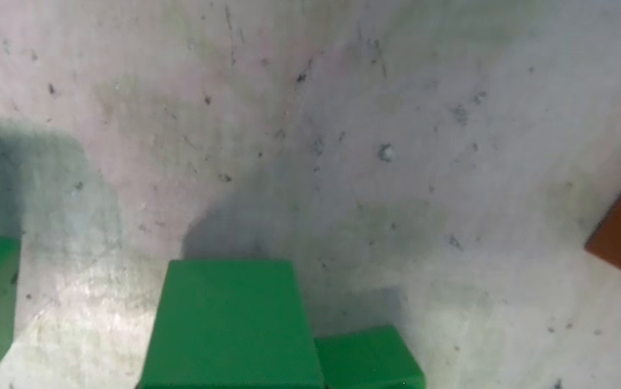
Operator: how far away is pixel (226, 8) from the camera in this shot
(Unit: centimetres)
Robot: 9.1 cm
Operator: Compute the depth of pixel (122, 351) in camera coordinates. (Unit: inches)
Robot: 4.4 in
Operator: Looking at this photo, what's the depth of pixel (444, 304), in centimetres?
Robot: 12.8 cm
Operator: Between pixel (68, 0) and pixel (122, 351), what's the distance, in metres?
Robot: 0.089 m
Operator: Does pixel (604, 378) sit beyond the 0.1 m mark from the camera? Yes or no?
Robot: yes
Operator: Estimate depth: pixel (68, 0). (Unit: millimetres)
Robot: 82 mm
